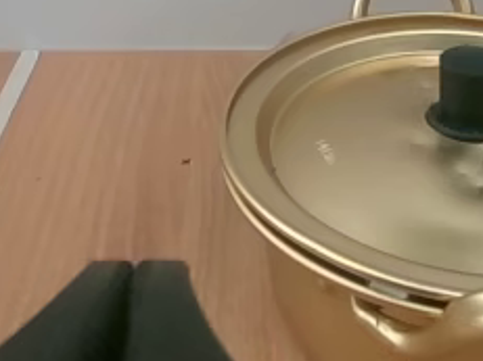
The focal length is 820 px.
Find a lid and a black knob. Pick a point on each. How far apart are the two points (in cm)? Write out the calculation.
Lid: pixel (444, 155), depth ≈ 26.2 cm
Black knob: pixel (467, 115), depth ≈ 26.8 cm
Difference across the image ≈ 1.6 cm
Depth difference = 26.8 - 26.2 = 0.6 cm
Distance = sqrt(difference across the image^2 + depth difference^2) = sqrt(1.6^2 + 0.6^2) = 1.7 cm
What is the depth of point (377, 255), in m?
0.229
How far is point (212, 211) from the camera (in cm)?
36.2
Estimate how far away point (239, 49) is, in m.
0.495
